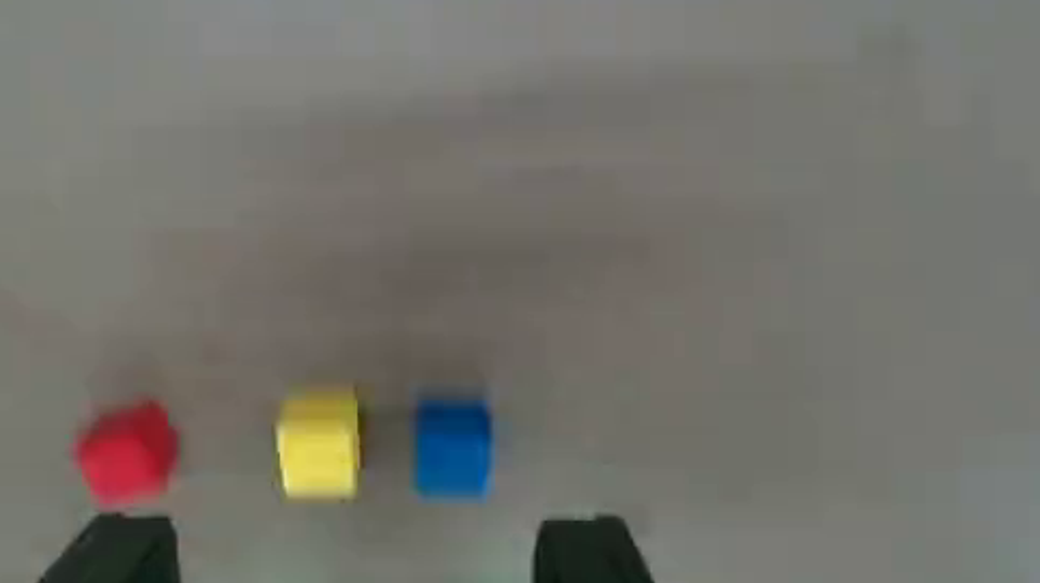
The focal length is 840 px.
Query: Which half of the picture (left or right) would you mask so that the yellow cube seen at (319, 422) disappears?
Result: left
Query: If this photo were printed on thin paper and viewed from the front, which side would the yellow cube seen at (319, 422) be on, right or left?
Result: left
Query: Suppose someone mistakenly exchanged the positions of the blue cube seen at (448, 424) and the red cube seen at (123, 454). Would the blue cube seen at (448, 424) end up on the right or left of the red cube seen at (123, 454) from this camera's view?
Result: left
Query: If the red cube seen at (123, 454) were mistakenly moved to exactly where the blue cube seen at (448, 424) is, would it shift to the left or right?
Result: right
